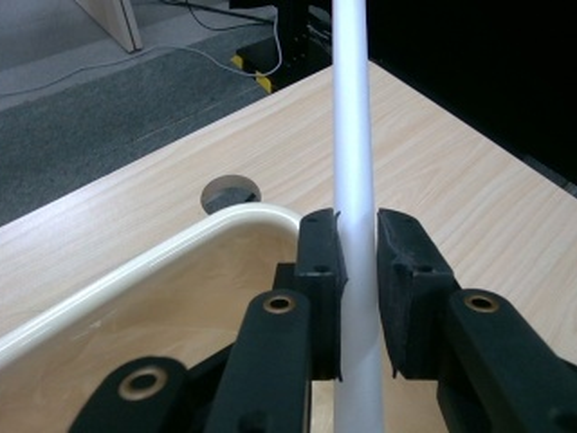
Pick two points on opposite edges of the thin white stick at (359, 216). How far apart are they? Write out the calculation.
Actual size ≈ 1.1 cm
Endpoints: (338, 216), (376, 216)
Apparent size = 376 − 338 = 38 px
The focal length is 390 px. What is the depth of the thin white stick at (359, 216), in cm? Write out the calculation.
Distance = focal length × actual size / apparent size = 390 × 1.1 / 38 = 11.3 cm
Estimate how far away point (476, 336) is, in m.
0.06
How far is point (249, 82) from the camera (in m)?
1.41
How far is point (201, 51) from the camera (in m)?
1.48
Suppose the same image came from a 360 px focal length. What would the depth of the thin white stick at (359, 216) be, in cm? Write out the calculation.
Distance = focal length × actual size / apparent size = 360 × 1.1 / 38 = 10.4 cm
